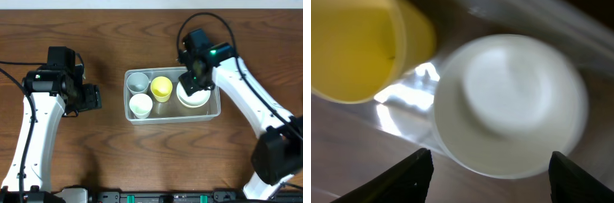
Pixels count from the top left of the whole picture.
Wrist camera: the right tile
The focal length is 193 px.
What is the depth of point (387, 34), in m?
0.192
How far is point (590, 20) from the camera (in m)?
0.197
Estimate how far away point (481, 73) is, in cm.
20.8
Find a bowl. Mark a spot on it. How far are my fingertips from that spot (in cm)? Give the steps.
Where the fingertips would meet: at (487, 166), depth ≈ 9.5 cm
Bowl: at (508, 105), depth ≈ 21.5 cm
Ahead = object depth - fingertip depth = 21.5 - 9.5 = 12.0 cm
Right of the fingertips ≈ 2.2 cm
Down from the fingertips ≈ -2.4 cm
Distance = sqrt(ahead^2 + right^2 + down^2) = sqrt(12.0^2 + 2.2^2 + (-2.4)^2) = 12.4 cm
